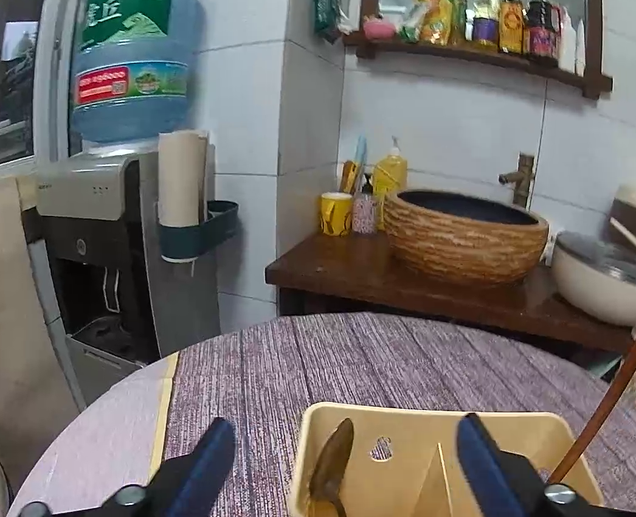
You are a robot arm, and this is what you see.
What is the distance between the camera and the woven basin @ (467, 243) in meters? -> The woven basin @ (467, 243) sits about 0.649m away.
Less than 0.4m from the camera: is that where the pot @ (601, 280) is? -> No
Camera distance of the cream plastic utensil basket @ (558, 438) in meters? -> I'd estimate 0.153m.
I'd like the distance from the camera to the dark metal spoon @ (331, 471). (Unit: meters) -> The camera is 0.159m from the dark metal spoon @ (331, 471).
